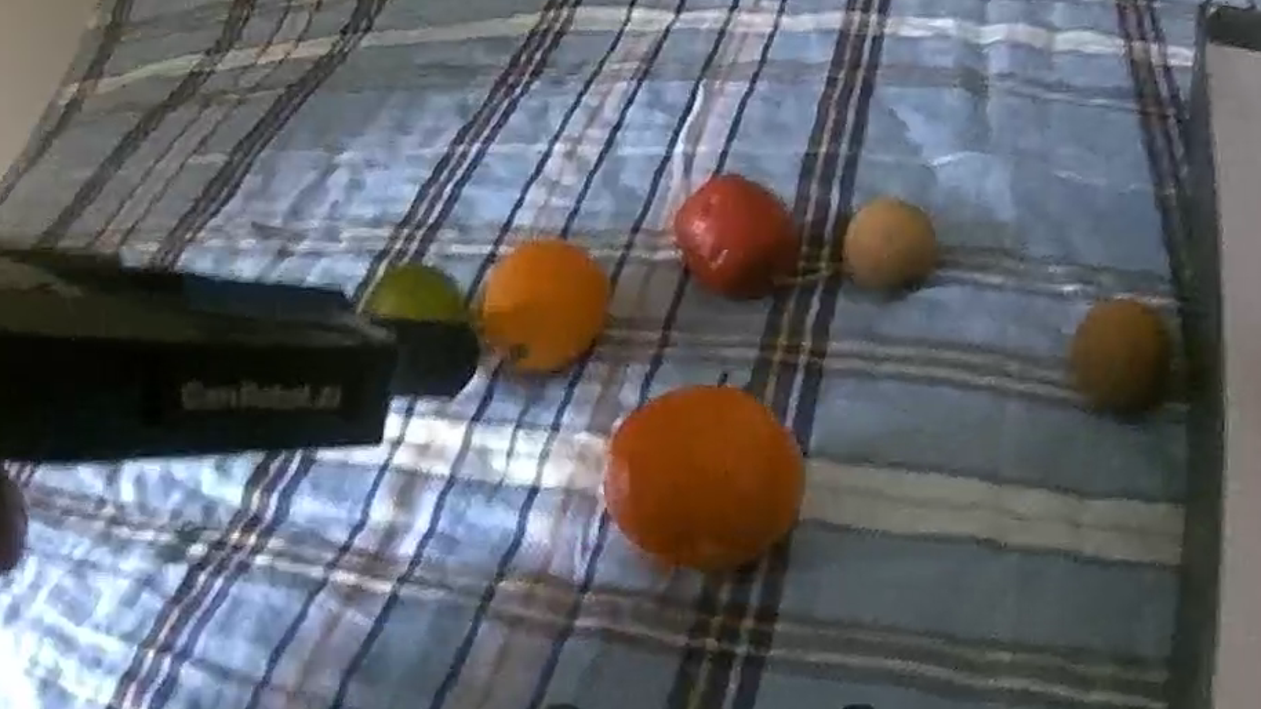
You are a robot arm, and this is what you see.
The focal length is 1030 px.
Ignore everything else; how wide is the orange fruit near (704, 482)? Report lengths in millimetres. -> 40 mm
Ignore everything else; how wide is the red fruit near (734, 232)? Report lengths in millimetres. -> 31 mm
Ignore everything else; how wide is the large orange near (542, 301)? Report lengths in millimetres. -> 33 mm
